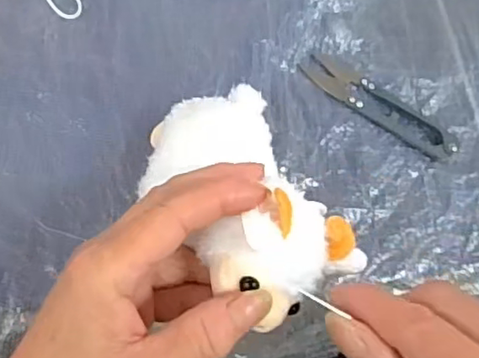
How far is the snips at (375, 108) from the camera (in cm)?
36.5
